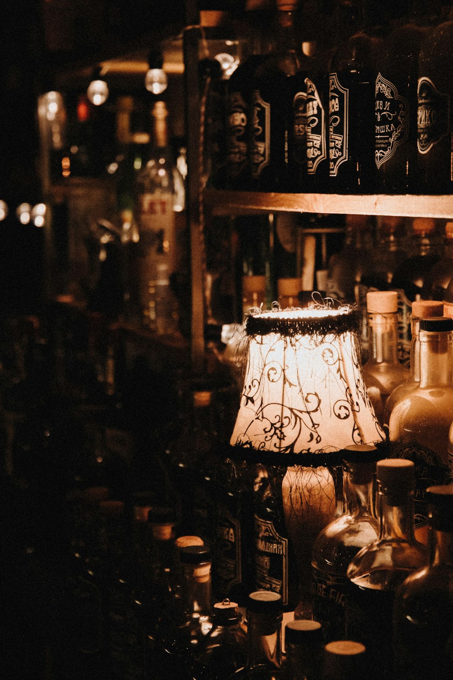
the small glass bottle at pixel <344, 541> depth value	109 centimetres
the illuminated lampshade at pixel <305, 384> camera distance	117 centimetres
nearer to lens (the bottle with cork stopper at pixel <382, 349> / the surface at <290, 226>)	the bottle with cork stopper at pixel <382, 349>
